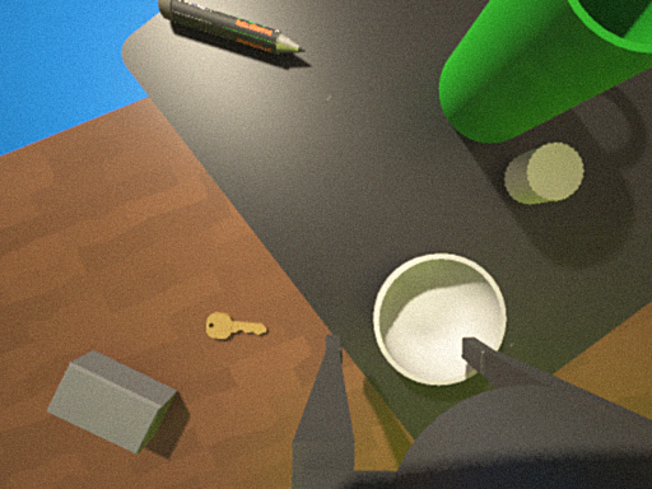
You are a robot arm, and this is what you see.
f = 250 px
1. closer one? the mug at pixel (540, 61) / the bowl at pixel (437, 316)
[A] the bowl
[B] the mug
B
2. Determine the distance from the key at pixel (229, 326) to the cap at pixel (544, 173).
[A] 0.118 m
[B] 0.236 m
B
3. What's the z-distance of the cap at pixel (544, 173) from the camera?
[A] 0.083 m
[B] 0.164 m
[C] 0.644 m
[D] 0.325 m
B
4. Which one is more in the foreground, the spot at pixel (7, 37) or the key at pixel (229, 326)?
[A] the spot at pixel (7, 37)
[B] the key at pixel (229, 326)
B
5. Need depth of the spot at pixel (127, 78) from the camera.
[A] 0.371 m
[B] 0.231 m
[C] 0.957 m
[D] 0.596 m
C
